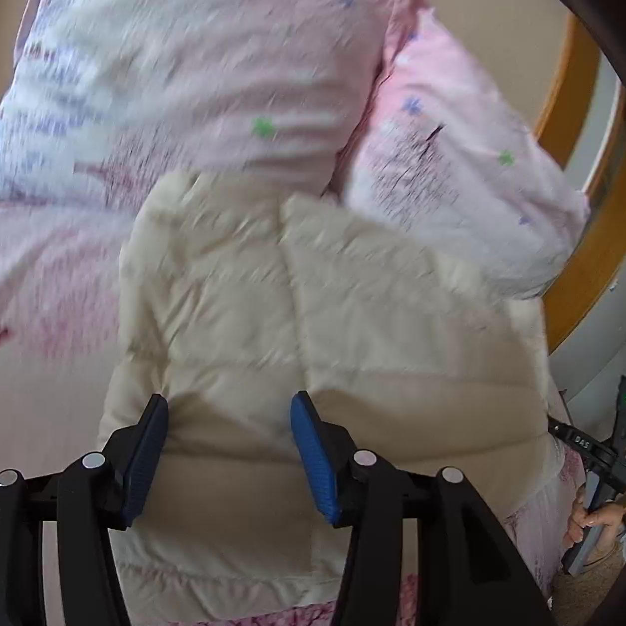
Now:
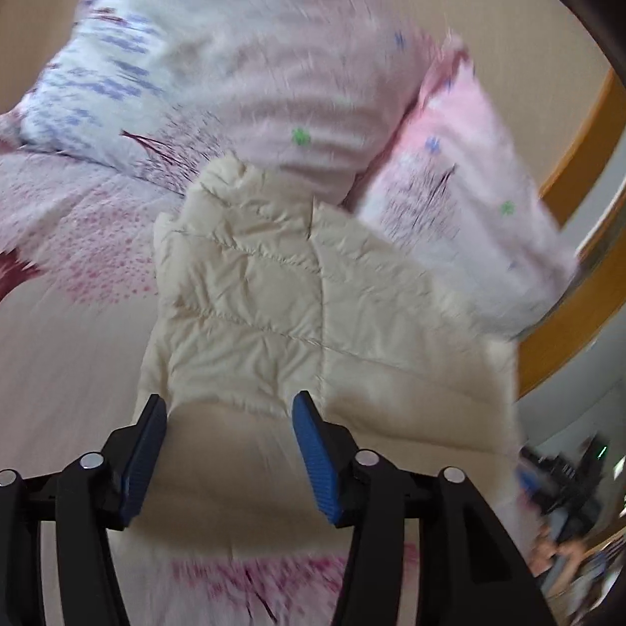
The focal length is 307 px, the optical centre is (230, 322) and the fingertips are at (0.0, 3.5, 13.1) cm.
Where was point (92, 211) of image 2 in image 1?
[58, 257]
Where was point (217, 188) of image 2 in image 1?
[162, 210]
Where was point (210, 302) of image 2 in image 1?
[164, 344]
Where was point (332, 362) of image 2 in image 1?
[319, 382]
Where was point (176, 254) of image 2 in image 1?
[124, 296]
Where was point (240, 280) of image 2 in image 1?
[193, 313]
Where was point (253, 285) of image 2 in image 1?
[208, 316]
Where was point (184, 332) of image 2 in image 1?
[144, 376]
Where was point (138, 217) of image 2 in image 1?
[105, 253]
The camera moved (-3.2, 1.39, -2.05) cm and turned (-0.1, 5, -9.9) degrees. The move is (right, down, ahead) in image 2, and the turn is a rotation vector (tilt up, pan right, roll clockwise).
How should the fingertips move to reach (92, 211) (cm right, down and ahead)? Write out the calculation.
In image 1: (58, 257)
Lens distortion: too large to triangulate
Depth by eye: about 22.8 cm
Right of the camera: about -11.6 cm
Down from the camera: about -9.3 cm
From the fingertips = (right, down, depth) - fingertips = (-11.6, -9.3, 22.8) - (0.0, 3.5, 13.1) = (-11.6, -12.8, 9.7) cm
Between the fingers? no
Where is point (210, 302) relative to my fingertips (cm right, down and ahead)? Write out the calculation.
In image 1: (164, 344)
Lens distortion: small
Corrected for the turn = (164, 344) rotated by (0.1, -5, 9.9) degrees = (133, 330)
Parallax in x = 133 - 210 = -77 px
Pixels from centre = 133 - 230 = -97 px
Depth = (focal length * move right - pixels from centre * move ahead) / parallax = (307 * (-3.2) - (-97) * (-2.05)) / (-77) = (-982.4 - 198.85) / (-77) = -1181.25 / (-77) = 15.3 cm
Right of the camera = (x - centre x) * depth / focal length = (210 - 230) * 15.3 / 307 = -1.0 cm
Down from the camera = (y - centre y) * depth / focal length = (302 - 322) * 15.3 / 307 = -1.0 cm
From the fingertips = (right, down, depth) - fingertips = (-1.0, -1.0, 15.3) - (0.0, 3.5, 13.1) = (-1.0, -4.5, 2.2) cm
Between the fingers? no
